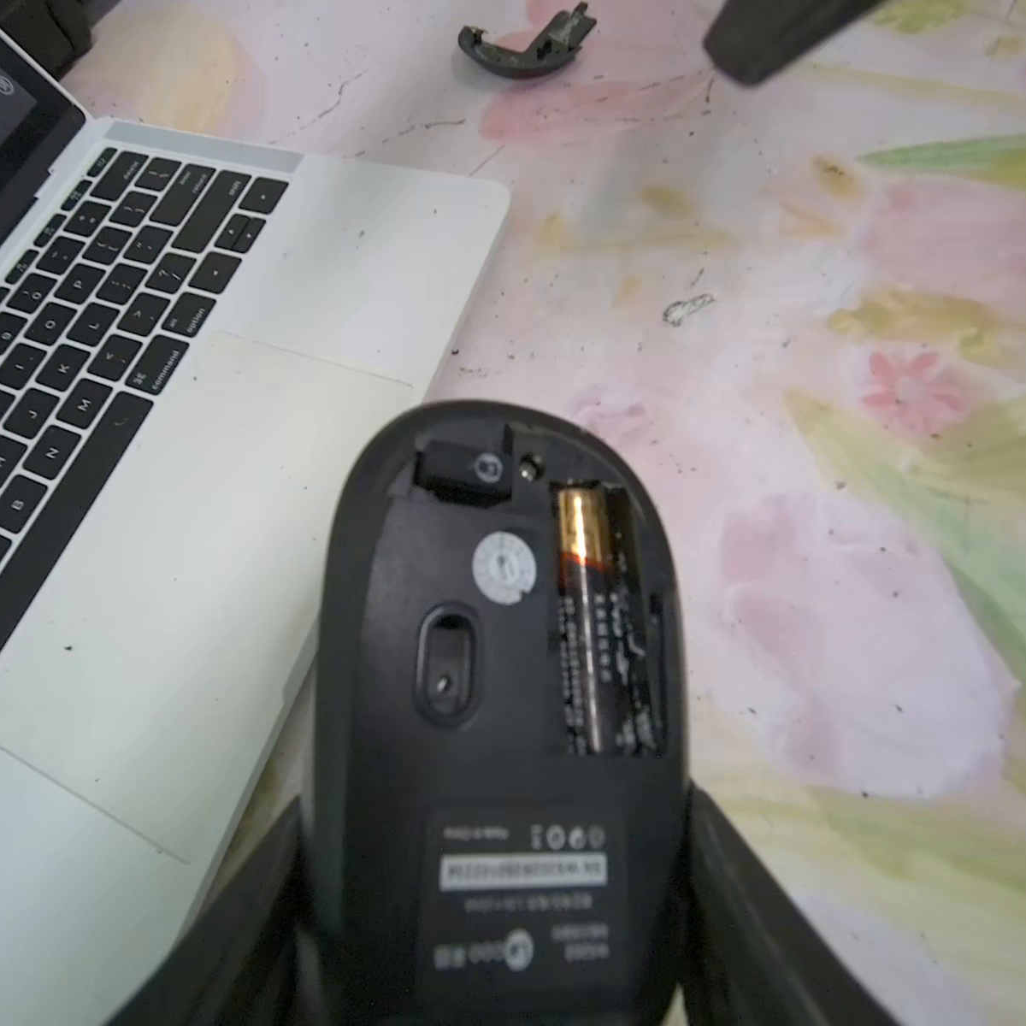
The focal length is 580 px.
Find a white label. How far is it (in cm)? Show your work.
Pixel: (536, 867)
Edge pixels: (440, 873), (607, 867)
Size in the image = √((607 - 440)² + (873 - 867)²) = 167 px
Real size ≈ 2.2 cm
Depth = focal length · real size / size in the image = 580 · 2.2 / 167 = 7.6 cm
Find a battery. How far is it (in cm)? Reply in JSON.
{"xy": [593, 689], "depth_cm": 8.5}
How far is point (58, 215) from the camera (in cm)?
24.6
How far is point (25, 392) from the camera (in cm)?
21.1
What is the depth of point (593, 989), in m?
0.072
